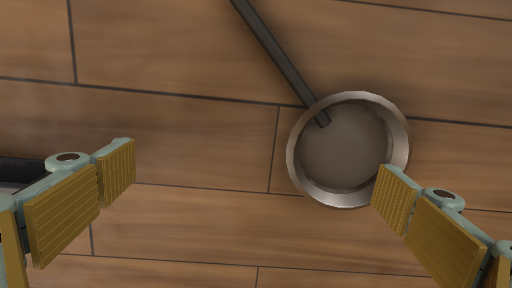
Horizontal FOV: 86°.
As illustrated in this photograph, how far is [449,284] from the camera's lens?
0.421 feet

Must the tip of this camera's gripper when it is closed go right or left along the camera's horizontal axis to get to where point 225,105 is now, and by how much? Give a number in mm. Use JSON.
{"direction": "left", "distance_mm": 28}

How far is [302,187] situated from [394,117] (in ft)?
0.32

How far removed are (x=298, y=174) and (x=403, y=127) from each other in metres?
0.10

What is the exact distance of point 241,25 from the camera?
0.23m

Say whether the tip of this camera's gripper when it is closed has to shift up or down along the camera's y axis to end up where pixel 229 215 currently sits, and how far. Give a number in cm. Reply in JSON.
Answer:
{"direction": "down", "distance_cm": 5.3}

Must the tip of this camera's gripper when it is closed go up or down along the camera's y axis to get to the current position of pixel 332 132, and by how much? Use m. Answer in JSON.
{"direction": "up", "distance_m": 0.031}

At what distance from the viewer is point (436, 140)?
265 mm

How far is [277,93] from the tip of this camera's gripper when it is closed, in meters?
0.08

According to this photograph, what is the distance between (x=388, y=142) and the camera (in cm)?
25.7

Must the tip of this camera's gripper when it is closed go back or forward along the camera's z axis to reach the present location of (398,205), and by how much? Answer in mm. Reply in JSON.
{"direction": "back", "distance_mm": 31}

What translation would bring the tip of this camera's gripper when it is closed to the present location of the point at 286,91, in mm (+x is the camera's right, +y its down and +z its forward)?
(27, -67, 42)

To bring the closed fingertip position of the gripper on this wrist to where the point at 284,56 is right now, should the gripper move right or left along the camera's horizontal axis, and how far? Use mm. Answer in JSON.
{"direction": "right", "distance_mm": 23}

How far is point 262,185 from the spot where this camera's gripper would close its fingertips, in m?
0.07

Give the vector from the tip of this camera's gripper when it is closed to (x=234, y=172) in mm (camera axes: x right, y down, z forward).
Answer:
(-22, 8, 65)

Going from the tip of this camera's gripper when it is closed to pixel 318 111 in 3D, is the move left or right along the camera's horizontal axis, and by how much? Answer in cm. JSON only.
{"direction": "right", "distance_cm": 5.0}

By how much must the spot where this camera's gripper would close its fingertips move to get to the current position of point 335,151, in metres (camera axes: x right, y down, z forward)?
(0.074, -0.013, 0.056)

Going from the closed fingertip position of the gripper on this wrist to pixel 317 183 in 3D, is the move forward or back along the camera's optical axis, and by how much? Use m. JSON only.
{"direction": "forward", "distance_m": 0.065}

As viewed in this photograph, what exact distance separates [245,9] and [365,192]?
19.1 centimetres

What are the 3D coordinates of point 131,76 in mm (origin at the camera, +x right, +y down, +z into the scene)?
(-107, -58, 239)
